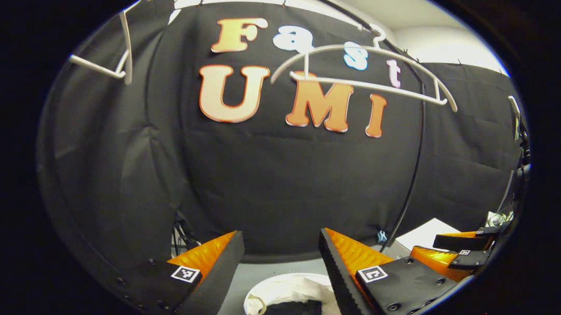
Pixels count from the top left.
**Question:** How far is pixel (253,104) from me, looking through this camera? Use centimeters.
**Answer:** ~71.3 cm

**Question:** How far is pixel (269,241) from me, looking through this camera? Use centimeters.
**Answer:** ~89.7 cm

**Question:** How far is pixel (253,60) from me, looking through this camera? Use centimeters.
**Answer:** ~65.4 cm

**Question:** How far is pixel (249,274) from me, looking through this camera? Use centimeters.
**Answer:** ~78.4 cm

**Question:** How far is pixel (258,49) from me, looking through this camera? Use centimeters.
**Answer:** ~64.3 cm

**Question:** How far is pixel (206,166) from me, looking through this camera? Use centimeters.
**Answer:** ~75.1 cm

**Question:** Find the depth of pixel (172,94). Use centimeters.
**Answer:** ~61.8 cm

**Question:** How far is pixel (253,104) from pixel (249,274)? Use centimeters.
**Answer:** ~112.3 cm

